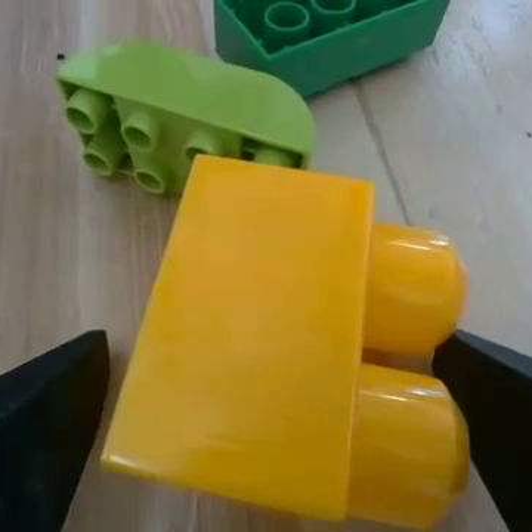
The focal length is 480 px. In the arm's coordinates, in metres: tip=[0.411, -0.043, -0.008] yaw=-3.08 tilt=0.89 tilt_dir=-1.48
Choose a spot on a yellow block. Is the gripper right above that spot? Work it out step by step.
Yellow block: at (269, 343)
Where the gripper would land: (280, 354)
Error right in the image ≈ -0.004 m
Error up in the image ≈ -0.009 m (measured parallel to the ground, though from here the point appears above the landing spot)
Image right, in the arm's axes = (cos(yaw), sin(yaw)) = (cos(-3.08), sin(-3.08)) = (-0.998, -0.062)
Image up, in the arm's axes = (-sin(yaw), cos(yaw)) = (0.062, -0.998)
Move = error right × image right + error up × image up = -0.004 × (-0.998, -0.062) + (-0.009) × (0.062, -0.998) = (0.003, 0.009) m
New position = tip + move = (0.411, -0.043) + (0.003, 0.009) = (0.414, -0.034) m
Length of the move = √(0.003² + 0.009²) = 0.009 m
Lined up (within 0.02 m)? 0.009 < 0.02, so yes
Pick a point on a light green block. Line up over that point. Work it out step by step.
Light green block: at (185, 114)
Where the gripper would land: (280, 354)
Error right in the image ≈ -0.020 m
Error up in the image ≈ 0.045 m
Image right, in the arm's axes = (cos(yaw), sin(yaw)) = (cos(-3.08), sin(-3.08)) = (-0.998, -0.062)
Image up, in the arm's axes = (-sin(yaw), cos(yaw)) = (0.062, -0.998)
Move = error right × image right + error up × image up = -0.020 × (-0.998, -0.062) + 0.045 × (0.062, -0.998) = (0.023, -0.044) m
New position = tip + move = (0.411, -0.043) + (0.023, -0.044) = (0.434, -0.087) m
Length of the move = √(0.023² + (-0.044)²) = 0.050 m
Lined up to begin with (within 0.02 m)? 0.050 ≥ 0.02, so no
